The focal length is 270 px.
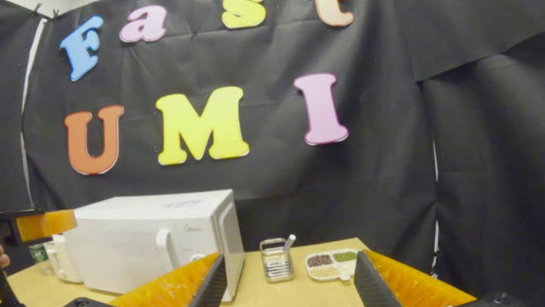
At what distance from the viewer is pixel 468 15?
1.882 feet

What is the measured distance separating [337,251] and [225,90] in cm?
73.9

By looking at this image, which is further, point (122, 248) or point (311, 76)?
point (311, 76)

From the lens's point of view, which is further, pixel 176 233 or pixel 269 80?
pixel 269 80

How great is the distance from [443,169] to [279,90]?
27.71 inches

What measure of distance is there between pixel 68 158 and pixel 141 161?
1.232 ft

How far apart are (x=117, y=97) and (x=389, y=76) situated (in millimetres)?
1112

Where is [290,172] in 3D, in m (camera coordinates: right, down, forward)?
(0.063, 0.075, 0.920)

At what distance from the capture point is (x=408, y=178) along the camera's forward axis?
0.902 meters

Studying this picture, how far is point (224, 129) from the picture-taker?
0.944 metres

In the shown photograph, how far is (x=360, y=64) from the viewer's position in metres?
0.941

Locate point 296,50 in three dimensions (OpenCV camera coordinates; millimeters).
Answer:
(91, -453, 952)

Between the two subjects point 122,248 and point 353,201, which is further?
point 353,201

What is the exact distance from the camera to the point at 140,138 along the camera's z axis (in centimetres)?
93.3

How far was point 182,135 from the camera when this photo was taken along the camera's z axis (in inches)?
37.03

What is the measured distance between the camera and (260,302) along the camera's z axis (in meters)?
0.504

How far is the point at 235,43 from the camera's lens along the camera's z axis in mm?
956
